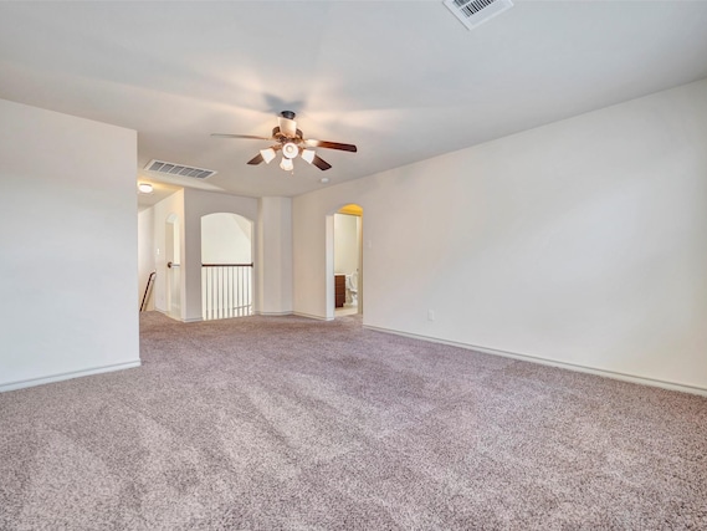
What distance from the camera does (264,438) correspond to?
2.06 m

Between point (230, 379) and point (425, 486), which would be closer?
point (425, 486)

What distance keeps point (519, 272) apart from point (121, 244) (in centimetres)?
422

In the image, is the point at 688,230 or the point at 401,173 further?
the point at 401,173

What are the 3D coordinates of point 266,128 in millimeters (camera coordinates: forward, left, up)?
(3373, 872, 1383)

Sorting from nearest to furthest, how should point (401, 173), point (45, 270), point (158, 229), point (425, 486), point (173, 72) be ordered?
1. point (425, 486)
2. point (173, 72)
3. point (45, 270)
4. point (401, 173)
5. point (158, 229)

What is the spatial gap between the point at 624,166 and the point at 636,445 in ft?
7.54

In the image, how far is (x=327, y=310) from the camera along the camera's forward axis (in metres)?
6.28

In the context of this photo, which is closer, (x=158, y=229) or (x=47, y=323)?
(x=47, y=323)

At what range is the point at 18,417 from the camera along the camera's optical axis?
2.39m

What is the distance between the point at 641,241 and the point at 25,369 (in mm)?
5473

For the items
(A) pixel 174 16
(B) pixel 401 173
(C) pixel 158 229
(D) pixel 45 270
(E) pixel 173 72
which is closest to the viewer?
(A) pixel 174 16

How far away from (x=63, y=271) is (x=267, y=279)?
3.86 m

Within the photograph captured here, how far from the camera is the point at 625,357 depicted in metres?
2.89

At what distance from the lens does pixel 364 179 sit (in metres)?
5.41

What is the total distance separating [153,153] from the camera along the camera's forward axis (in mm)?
4193

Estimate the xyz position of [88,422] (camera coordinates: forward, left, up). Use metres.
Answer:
(2.31, 1.80, -1.07)

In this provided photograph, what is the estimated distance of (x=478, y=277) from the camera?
3.94 metres

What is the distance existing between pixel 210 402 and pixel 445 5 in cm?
308

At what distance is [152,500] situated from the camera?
154 cm

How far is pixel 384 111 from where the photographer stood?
3.03 metres

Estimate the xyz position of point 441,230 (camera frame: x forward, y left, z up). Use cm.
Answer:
(433, -117, 46)

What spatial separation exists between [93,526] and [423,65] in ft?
10.1
